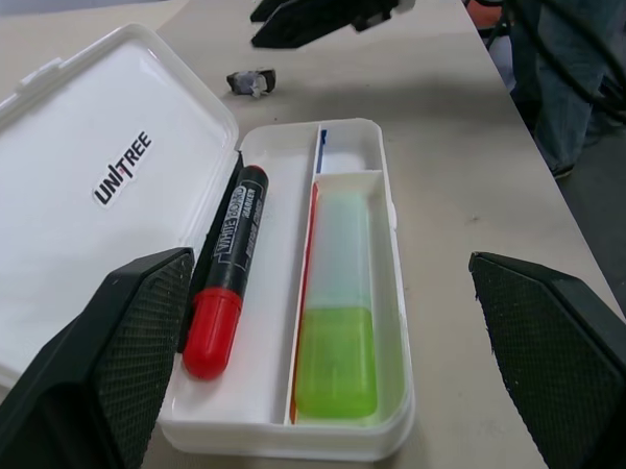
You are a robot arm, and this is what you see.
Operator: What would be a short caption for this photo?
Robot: Robot gripper over an open pencil case
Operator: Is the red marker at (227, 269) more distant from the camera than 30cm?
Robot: no
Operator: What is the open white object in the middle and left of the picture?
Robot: It is an open white plastic case with a hinged lid.
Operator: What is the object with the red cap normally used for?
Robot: It is used for writing on a whiteboard.
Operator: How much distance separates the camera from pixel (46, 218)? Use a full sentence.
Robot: From where the picture was taken, pixel (46, 218) is about 13.0cm away.
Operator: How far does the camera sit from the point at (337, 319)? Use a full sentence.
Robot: Relative to the camera, the point at (337, 319) sits at a depth of 14.9cm.
